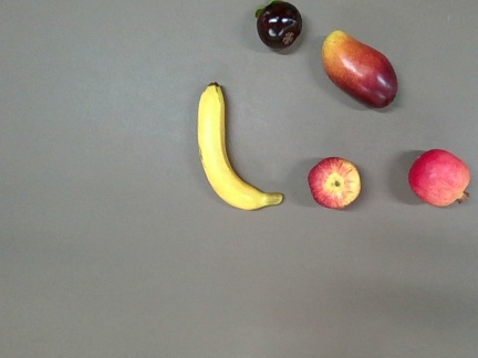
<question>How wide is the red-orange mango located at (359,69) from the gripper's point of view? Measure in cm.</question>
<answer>About 6.6 cm, judging by the image.</answer>
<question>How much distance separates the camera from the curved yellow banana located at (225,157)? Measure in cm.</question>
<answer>The curved yellow banana located at (225,157) sits about 60.5 cm away.</answer>
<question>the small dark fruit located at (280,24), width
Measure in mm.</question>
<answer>I'd put it at 62 mm.</answer>
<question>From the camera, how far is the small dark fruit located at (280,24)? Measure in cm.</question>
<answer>The small dark fruit located at (280,24) sits about 56.0 cm away.</answer>
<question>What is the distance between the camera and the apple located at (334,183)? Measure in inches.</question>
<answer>Roughly 22.4 in from the viewpoint.</answer>
